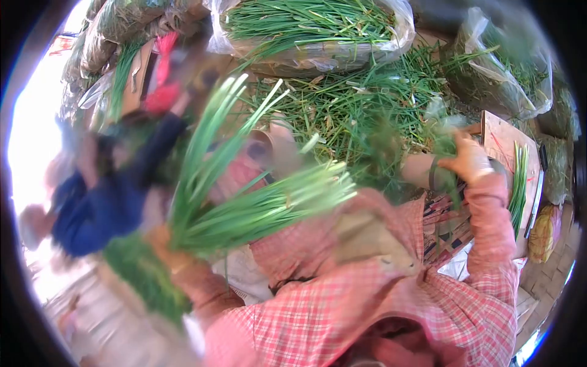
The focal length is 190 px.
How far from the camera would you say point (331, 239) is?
329 millimetres

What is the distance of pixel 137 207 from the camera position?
0.553 m

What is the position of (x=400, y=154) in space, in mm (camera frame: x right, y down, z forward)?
(317, -94, 527)

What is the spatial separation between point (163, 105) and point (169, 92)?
2.32 inches

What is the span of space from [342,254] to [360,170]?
39.1 cm

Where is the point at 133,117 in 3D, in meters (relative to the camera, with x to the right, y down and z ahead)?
(-0.719, -0.286, 0.526)

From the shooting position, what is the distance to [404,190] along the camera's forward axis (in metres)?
0.630

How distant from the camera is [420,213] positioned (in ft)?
1.169

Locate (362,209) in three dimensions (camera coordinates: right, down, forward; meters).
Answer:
(0.128, 0.053, 0.373)

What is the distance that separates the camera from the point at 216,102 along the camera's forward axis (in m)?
0.294

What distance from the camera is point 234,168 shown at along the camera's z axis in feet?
0.963

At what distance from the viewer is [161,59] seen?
1.793ft

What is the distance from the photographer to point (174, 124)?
628 millimetres

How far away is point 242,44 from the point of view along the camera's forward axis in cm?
41.4
